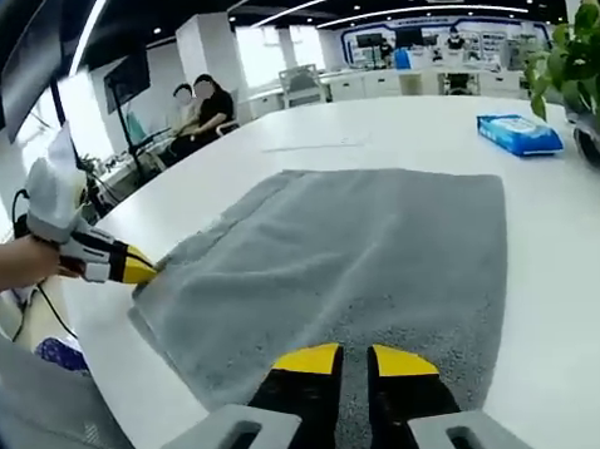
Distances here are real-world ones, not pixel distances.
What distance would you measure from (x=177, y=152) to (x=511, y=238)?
8.739 ft

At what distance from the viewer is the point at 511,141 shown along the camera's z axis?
312mm

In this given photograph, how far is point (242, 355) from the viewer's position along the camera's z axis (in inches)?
7.16

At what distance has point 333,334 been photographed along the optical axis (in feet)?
0.578

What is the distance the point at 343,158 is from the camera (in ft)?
1.525

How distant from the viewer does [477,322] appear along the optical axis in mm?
141

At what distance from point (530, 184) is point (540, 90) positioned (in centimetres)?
24.0

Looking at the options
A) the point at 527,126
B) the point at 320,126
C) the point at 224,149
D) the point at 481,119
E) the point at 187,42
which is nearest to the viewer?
the point at 527,126

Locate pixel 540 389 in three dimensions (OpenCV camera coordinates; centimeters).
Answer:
(13.5, 10.2, 8.4)

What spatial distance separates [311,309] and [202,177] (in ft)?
1.722

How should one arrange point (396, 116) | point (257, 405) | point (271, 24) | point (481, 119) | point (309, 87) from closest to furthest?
point (257, 405) → point (481, 119) → point (396, 116) → point (309, 87) → point (271, 24)

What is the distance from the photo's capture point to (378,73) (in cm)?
225.5

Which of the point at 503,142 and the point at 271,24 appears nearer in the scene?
the point at 503,142

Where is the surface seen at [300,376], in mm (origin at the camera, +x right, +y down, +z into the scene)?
(-2, 54, 84)

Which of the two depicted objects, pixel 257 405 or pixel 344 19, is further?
pixel 344 19

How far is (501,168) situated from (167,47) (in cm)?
545.5

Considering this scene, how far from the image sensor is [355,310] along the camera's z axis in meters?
0.187

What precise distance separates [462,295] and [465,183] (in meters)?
0.185

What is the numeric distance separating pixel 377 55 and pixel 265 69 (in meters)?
2.351

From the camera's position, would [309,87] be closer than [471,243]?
No

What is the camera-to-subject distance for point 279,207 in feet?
1.193

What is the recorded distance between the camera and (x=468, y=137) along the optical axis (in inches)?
16.40

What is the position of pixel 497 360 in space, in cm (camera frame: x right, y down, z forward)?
(11.8, 8.8, 11.5)
